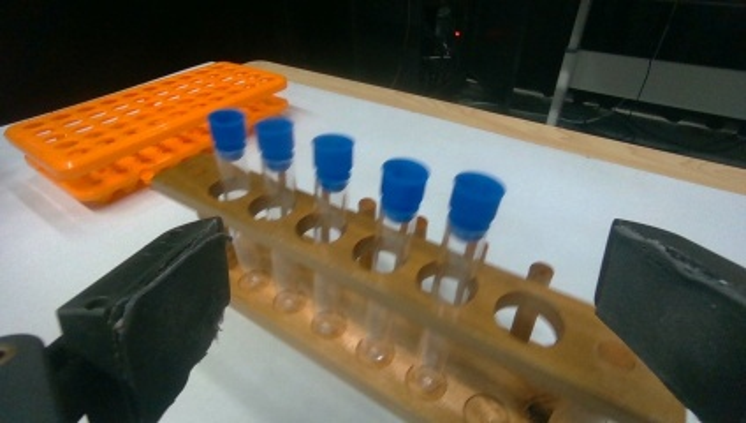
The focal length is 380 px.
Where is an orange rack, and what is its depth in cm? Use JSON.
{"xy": [99, 145], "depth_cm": 32.0}
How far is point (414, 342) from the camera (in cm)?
20.1
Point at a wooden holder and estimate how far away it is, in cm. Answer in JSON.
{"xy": [579, 379], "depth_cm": 11.1}
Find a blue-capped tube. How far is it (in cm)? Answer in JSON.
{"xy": [477, 192], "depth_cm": 11.8}
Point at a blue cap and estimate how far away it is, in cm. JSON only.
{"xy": [405, 173], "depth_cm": 13.4}
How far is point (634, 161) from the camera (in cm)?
40.8
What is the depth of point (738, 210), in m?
0.31
